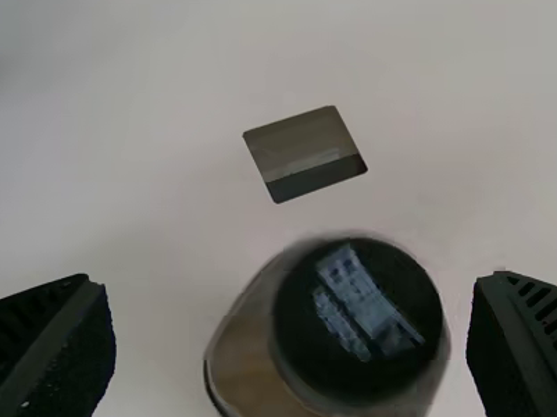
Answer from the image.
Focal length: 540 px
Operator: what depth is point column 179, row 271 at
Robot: 29.3 cm
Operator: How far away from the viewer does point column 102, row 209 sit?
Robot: 30.6 cm
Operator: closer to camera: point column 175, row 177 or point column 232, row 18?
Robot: point column 175, row 177
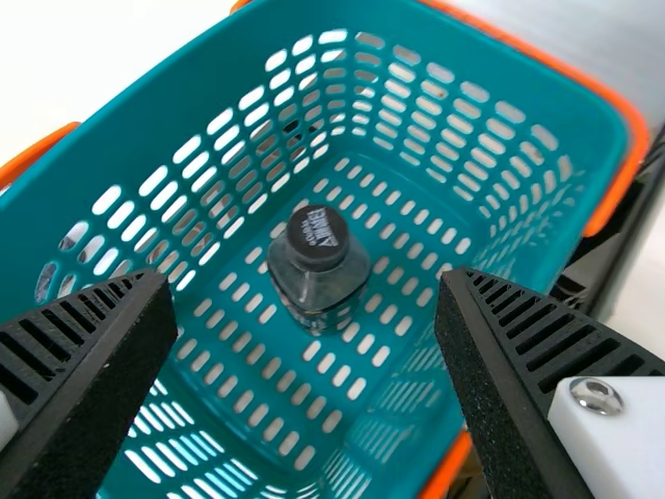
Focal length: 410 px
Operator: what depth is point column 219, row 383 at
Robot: 37.0 cm
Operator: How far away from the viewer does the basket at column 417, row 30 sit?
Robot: 33.2 cm
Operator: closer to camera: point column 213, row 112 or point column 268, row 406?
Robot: point column 213, row 112
